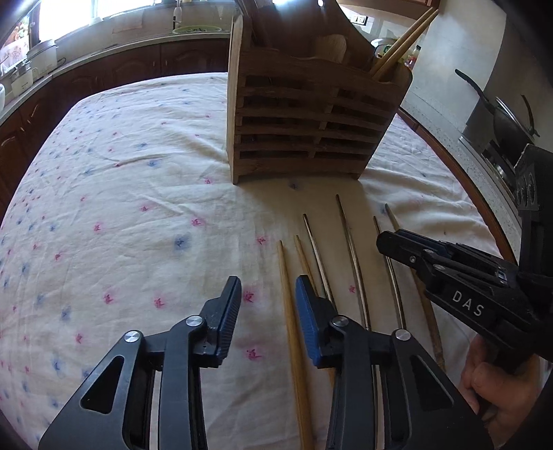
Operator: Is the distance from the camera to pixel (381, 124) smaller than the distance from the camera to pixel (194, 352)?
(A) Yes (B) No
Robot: B
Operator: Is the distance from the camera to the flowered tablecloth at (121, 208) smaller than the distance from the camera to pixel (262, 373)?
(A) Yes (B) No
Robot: B
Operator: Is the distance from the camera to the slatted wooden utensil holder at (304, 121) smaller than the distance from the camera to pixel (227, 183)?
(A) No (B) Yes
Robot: B
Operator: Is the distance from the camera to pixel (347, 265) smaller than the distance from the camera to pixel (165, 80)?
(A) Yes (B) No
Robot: A
